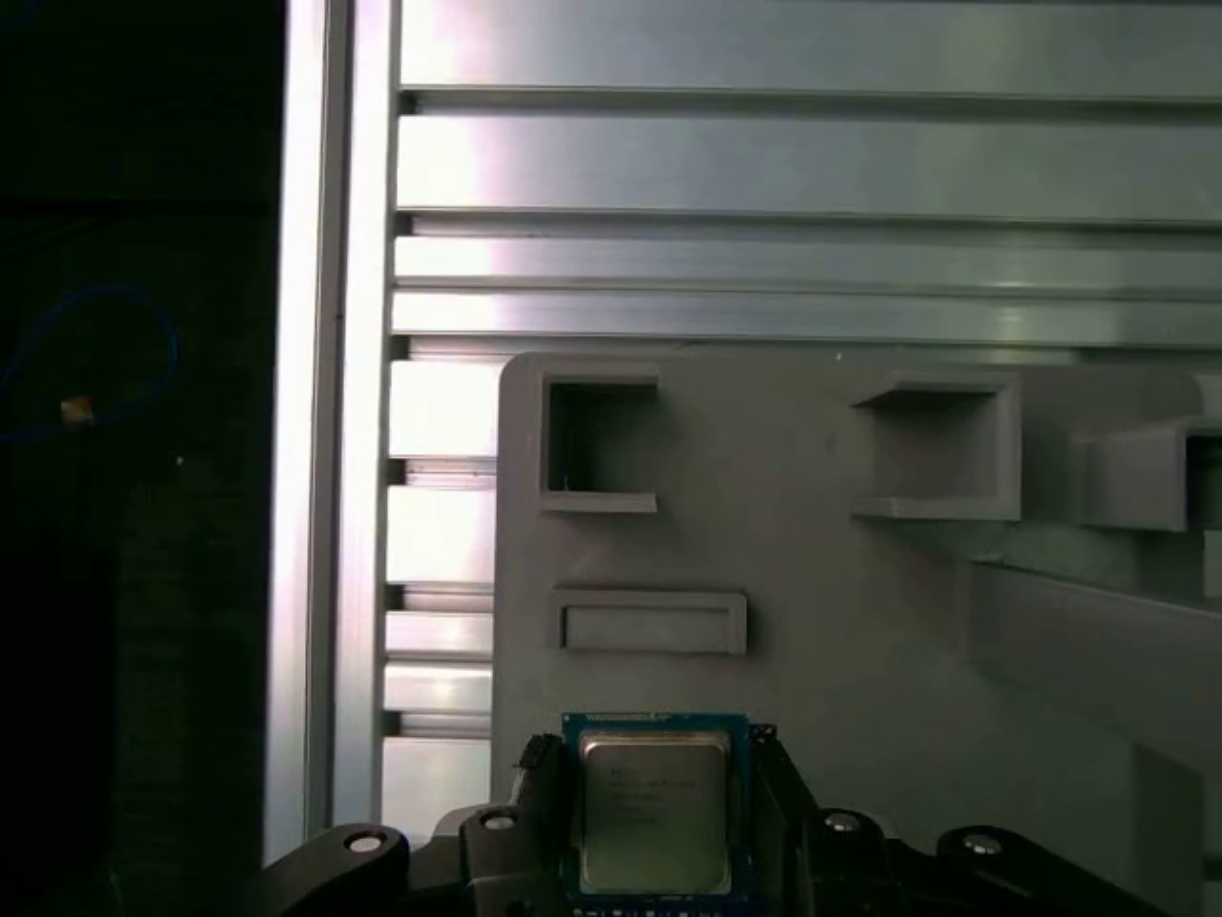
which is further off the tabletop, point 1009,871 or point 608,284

Point 1009,871

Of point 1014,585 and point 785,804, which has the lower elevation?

Point 1014,585

